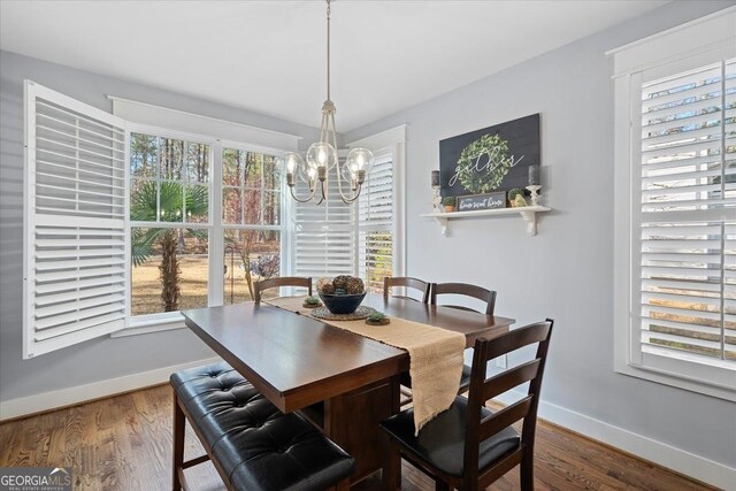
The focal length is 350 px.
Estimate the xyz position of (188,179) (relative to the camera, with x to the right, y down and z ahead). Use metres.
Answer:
(-1.71, -0.62, 3.35)

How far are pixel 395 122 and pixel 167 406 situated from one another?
10.7 feet

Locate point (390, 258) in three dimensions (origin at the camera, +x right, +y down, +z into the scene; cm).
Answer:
(24, 13, 371)

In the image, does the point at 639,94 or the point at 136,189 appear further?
the point at 136,189

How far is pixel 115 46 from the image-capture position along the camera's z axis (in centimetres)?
243

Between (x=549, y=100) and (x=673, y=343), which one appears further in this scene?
(x=549, y=100)

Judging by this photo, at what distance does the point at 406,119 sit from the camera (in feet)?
11.6

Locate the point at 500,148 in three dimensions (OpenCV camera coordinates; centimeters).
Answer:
(102, -74, 271)

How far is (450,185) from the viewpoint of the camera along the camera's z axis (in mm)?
3094

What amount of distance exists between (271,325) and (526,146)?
84.0 inches

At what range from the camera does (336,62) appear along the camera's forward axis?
8.68 ft

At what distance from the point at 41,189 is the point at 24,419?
1.64m

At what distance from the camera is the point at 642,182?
2043mm

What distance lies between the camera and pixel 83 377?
2768 mm

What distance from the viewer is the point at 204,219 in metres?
3.44

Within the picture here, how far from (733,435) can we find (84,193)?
14.1ft

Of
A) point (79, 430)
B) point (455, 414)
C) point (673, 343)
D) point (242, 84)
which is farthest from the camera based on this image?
point (242, 84)

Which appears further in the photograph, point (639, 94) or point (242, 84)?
point (242, 84)

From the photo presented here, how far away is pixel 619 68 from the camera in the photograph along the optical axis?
213cm

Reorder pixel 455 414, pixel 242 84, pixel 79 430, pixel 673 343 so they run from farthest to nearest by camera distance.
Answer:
pixel 242 84
pixel 79 430
pixel 673 343
pixel 455 414

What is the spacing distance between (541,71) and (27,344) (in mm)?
3835

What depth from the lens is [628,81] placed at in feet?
6.86

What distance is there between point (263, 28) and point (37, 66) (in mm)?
1796
